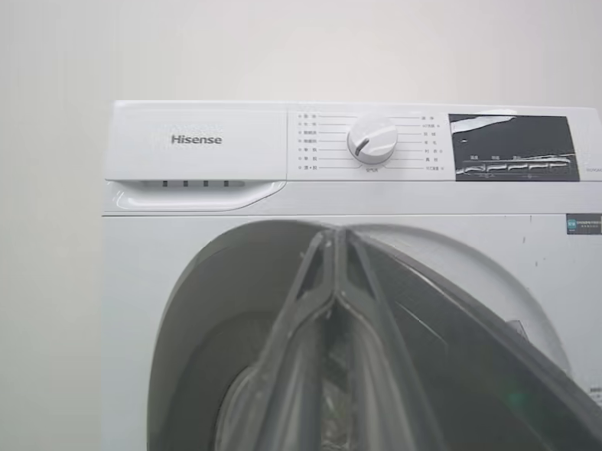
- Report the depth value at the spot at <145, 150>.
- 16.7 in
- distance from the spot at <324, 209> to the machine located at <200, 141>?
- 6.2 in
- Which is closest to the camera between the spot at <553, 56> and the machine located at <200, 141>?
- the machine located at <200, 141>
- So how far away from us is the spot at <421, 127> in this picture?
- 17.0 in
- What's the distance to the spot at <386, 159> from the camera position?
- 16.9 in
